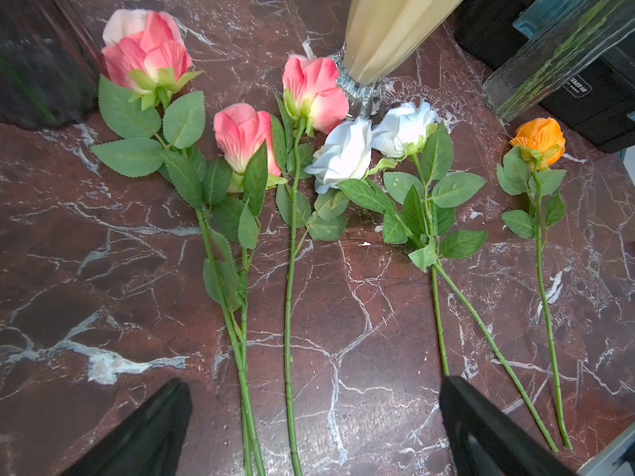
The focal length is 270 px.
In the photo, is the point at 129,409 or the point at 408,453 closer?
the point at 129,409

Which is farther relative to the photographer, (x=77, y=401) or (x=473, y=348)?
(x=473, y=348)

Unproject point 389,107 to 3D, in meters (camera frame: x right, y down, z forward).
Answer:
(0.101, -0.170, 0.372)

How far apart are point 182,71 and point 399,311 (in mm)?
321

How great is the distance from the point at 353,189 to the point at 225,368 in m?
0.19

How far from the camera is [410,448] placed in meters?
0.26

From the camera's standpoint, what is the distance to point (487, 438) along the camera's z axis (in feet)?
0.23

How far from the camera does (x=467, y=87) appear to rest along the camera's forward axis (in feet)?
1.46

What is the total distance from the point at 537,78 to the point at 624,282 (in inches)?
13.73

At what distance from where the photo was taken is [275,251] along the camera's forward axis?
0.872 feet

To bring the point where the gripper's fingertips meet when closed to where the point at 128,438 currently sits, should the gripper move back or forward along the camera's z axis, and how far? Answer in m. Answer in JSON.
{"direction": "back", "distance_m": 0.029}

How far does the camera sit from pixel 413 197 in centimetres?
27.0

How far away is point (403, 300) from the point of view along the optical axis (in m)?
0.30

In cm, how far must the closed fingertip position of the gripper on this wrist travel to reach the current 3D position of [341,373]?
17.8

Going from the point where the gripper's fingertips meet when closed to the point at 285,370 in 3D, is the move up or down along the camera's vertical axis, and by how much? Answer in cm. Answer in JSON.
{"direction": "down", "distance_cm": 6.1}

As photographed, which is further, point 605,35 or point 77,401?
point 605,35

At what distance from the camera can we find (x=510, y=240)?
384 mm

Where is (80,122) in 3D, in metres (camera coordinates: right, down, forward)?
(-0.212, -0.097, 0.236)

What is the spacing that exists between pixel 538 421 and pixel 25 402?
487 millimetres

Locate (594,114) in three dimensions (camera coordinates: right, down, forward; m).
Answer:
(0.494, -0.206, 0.478)

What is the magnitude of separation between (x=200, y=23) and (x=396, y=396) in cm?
43.7

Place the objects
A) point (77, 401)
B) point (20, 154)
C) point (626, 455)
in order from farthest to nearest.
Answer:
point (626, 455) → point (20, 154) → point (77, 401)

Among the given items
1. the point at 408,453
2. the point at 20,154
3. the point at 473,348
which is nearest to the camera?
the point at 20,154

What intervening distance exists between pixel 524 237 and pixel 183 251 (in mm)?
442

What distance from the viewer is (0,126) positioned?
0.22m

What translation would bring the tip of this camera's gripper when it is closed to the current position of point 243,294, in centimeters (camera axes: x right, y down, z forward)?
(-5.3, -1.2, 9.8)

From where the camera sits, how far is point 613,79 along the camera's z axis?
0.42 meters
